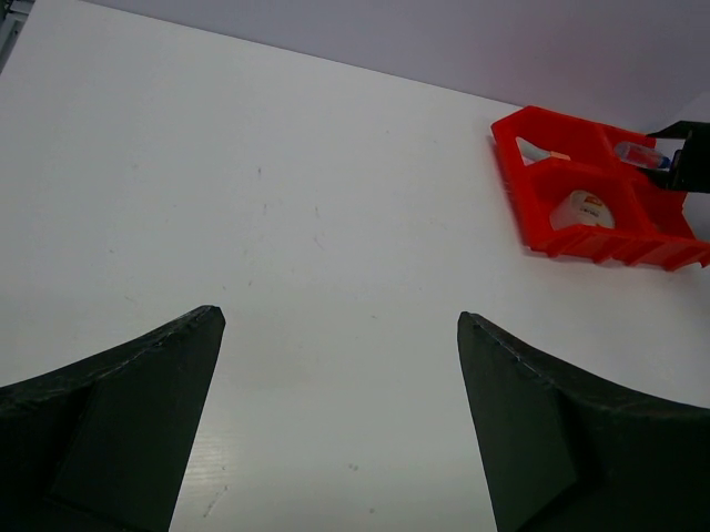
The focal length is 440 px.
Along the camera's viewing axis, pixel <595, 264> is 26 in out.
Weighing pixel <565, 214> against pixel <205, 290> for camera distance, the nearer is pixel <205, 290>.
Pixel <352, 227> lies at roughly 22 in from the camera.
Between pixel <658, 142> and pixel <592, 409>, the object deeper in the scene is pixel <658, 142>.
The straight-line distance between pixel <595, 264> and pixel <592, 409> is 27 in.
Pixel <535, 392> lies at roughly 3 in from the camera.
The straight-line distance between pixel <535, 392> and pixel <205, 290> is 16 in.
